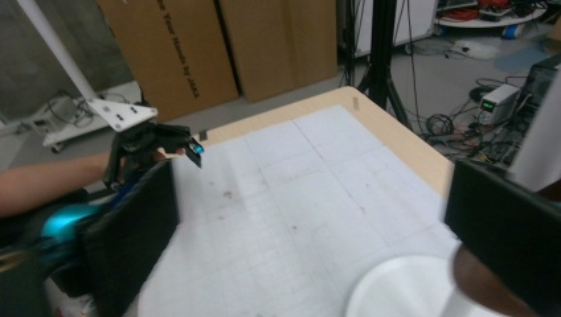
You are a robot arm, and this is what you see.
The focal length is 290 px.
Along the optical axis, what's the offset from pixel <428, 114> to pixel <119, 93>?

60 cm

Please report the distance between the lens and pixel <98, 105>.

42 cm

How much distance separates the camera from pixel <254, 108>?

197 cm

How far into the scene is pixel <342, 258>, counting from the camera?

42 cm

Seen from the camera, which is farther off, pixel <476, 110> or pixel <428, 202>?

pixel <476, 110>

